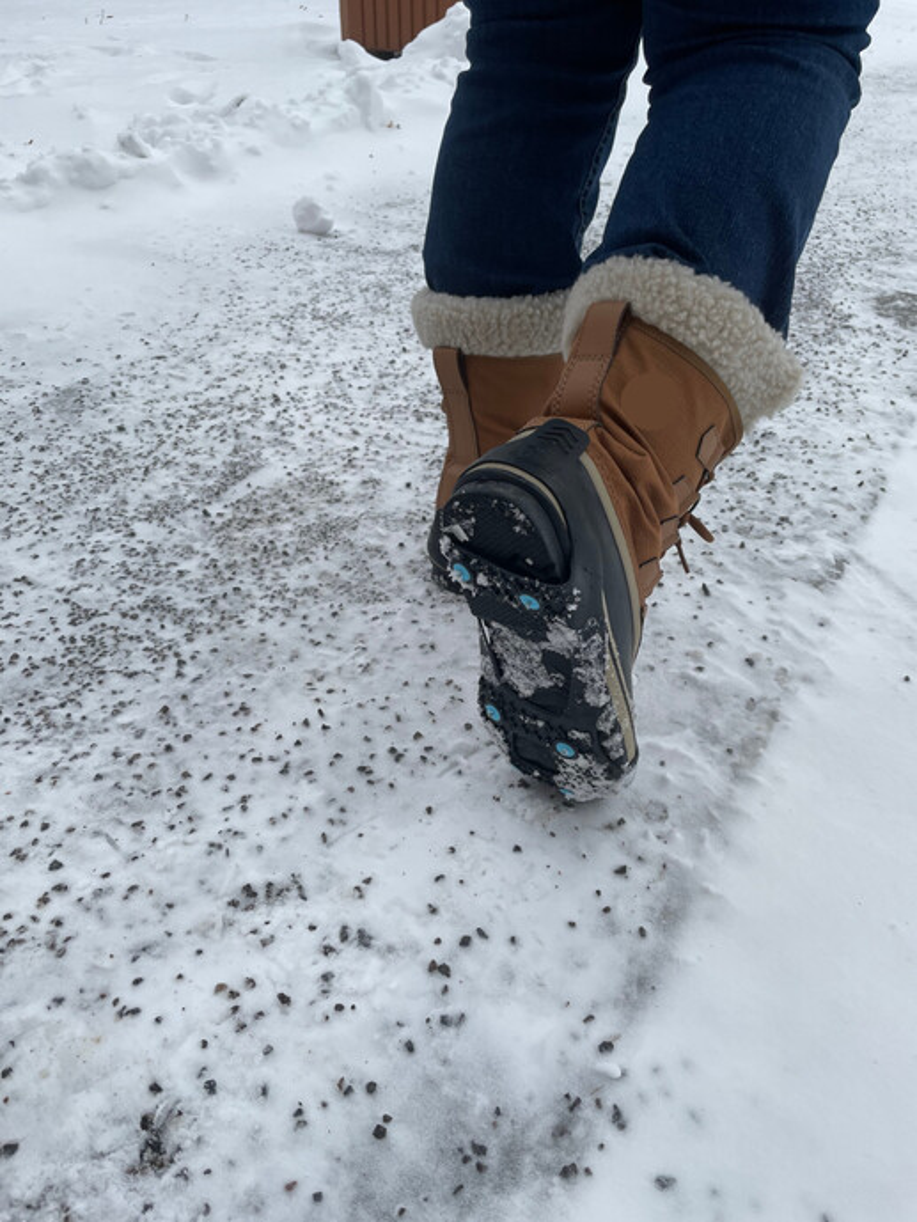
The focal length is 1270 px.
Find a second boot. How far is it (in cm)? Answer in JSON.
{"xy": [584, 543], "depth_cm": 79.5}
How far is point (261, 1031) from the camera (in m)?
0.812
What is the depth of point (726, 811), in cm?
95.0
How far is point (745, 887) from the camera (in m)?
0.893
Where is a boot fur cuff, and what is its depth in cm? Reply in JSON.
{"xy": [697, 325], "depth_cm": 84.1}
